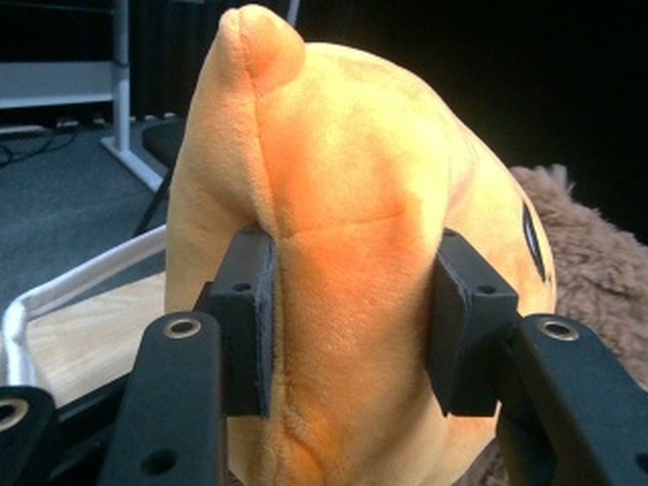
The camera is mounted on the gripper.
Based on this photo, what's the distance between the surface at (x=480, y=223) and the surface at (x=329, y=183)? Give it in meters. Round it. Reply in plain English.

The surface at (x=329, y=183) lies at a distance from the surface at (x=480, y=223) of about 0.06 meters.

0.035 meters: is the surface at (x=468, y=347) farther than that from the camera?

yes

Which is closest to the camera between the surface at (x=505, y=436) and the surface at (x=480, y=223)? Reply in plain English.

For the surface at (x=505, y=436) versus the surface at (x=480, y=223), closer to the camera is the surface at (x=505, y=436).

